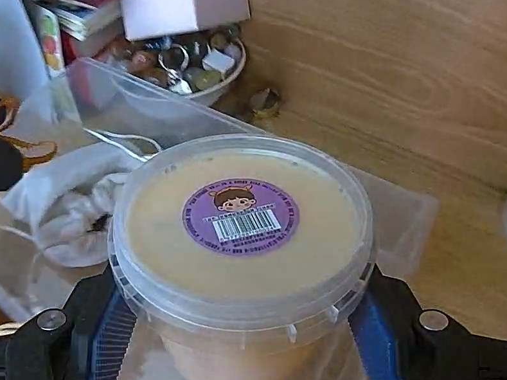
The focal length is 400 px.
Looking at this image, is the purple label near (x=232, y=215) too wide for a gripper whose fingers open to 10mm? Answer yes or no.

Yes.

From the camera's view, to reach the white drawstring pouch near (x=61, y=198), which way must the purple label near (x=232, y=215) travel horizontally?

Left.

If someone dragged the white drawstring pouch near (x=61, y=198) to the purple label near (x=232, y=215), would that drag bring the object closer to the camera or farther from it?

Closer.

